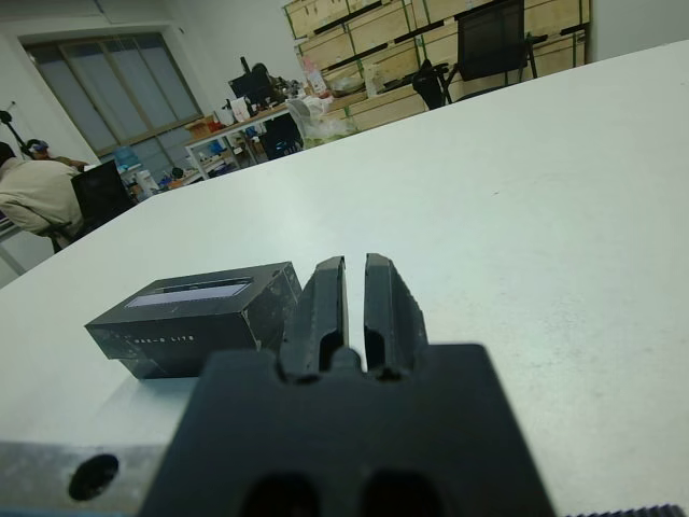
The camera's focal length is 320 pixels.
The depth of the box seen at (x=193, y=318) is 15.8 centimeters.
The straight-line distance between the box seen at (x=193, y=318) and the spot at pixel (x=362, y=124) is 279.2 centimeters.
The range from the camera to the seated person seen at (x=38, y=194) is 164.2 centimeters.
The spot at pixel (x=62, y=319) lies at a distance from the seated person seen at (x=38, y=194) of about 194.9 centimeters.
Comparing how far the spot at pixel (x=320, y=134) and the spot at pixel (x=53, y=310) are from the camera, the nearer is the spot at pixel (x=53, y=310).
